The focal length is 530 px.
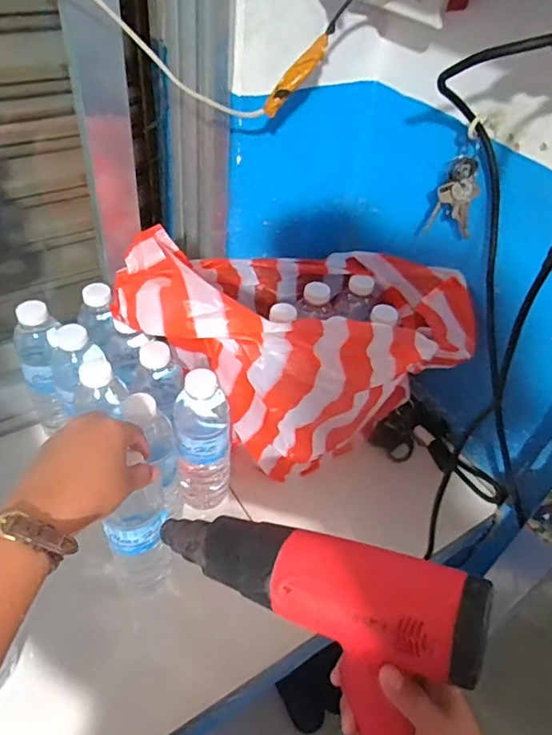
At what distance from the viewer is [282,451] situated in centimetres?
63.6

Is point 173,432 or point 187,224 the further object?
point 187,224

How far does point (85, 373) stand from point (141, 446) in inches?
4.54

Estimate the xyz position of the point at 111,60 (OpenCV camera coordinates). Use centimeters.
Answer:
(-15.4, -28.8, 49.9)

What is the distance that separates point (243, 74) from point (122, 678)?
63.7 cm

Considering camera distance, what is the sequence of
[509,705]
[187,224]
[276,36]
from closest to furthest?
[276,36] < [187,224] < [509,705]

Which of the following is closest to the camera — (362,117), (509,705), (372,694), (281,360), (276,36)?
(372,694)

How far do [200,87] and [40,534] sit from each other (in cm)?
49.9

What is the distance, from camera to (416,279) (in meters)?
0.671

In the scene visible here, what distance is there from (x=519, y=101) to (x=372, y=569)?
45.4 cm

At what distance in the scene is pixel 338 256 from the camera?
0.680m

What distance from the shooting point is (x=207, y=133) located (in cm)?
62.2

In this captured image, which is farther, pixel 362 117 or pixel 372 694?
pixel 362 117

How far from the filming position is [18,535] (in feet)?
1.019

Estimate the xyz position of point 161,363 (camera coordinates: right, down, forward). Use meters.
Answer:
(-0.121, -0.005, 0.562)

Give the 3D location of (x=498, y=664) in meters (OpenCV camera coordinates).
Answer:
(0.609, 0.816, 1.464)

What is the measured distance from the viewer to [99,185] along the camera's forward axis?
580 mm

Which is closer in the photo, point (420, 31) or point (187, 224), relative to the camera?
point (420, 31)

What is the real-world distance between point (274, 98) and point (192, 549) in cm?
42.9

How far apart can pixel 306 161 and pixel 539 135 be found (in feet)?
0.917

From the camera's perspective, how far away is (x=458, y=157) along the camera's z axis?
57.8 centimetres

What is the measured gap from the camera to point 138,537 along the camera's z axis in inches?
19.26

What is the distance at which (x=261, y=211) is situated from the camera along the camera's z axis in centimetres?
70.1
